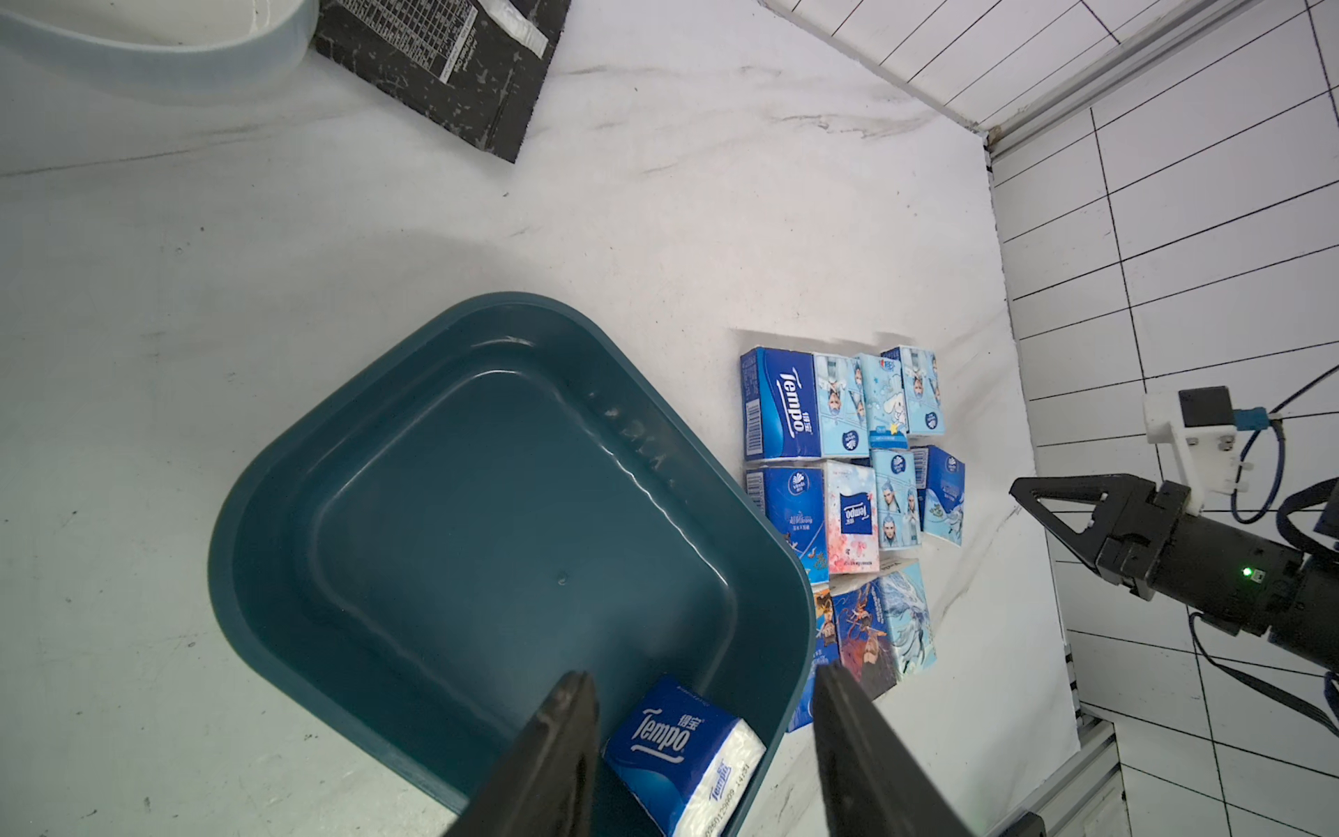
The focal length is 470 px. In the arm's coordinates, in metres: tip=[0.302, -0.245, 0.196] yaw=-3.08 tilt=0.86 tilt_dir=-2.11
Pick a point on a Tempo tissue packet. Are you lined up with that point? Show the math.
Tempo tissue packet: at (685, 754)
Going straight down, the gripper lands at: (504, 589)
Offset right in the image ≈ 0.071 m
Offset up in the image ≈ -0.066 m
Image right, in the arm's axes = (cos(yaw), sin(yaw)) = (cos(-3.08), sin(-3.08)) = (-0.998, -0.062)
Image up, in the arm's axes = (-sin(yaw), cos(yaw)) = (0.062, -0.998)
Move = offset right · image right + offset up · image up = 0.071 · (-0.998, -0.062) + (-0.066) · (0.062, -0.998) = (-0.075, 0.061) m
Goal = tip + move = (0.302, -0.245) + (-0.075, 0.061) = (0.227, -0.184) m
Length of the move = √((-0.075)² + 0.061²) = 0.097 m
Lined up (within 0.02 m)? 0.097 ≥ 0.02, so no
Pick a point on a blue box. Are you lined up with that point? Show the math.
Blue box: at (918, 361)
Going straight down, the gripper lands at: (504, 589)
Offset right in the image ≈ 0.328 m
Offset up in the image ≈ 0.161 m
Image right, in the arm's axes = (cos(yaw), sin(yaw)) = (cos(-3.08), sin(-3.08)) = (-0.998, -0.062)
Image up, in the arm's axes = (-sin(yaw), cos(yaw)) = (0.062, -0.998)
Move = offset right · image right + offset up · image up = 0.328 · (-0.998, -0.062) + 0.161 · (0.062, -0.998) = (-0.317, -0.181) m
Goal = tip + move = (0.302, -0.245) + (-0.317, -0.181) = (-0.015, -0.426) m
Length of the move = √((-0.317)² + (-0.181)²) = 0.365 m
Lined up (within 0.02 m)? 0.365 ≥ 0.02, so no
